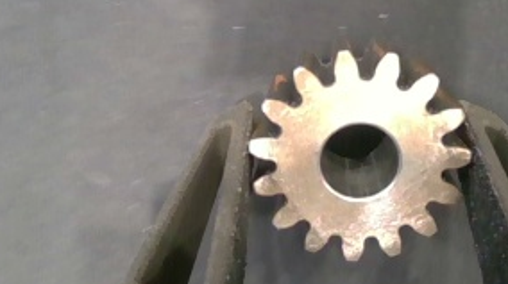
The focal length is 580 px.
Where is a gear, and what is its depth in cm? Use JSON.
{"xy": [360, 156], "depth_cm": 12.7}
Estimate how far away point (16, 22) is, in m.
0.143
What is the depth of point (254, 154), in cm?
11.4
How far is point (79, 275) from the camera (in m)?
0.159
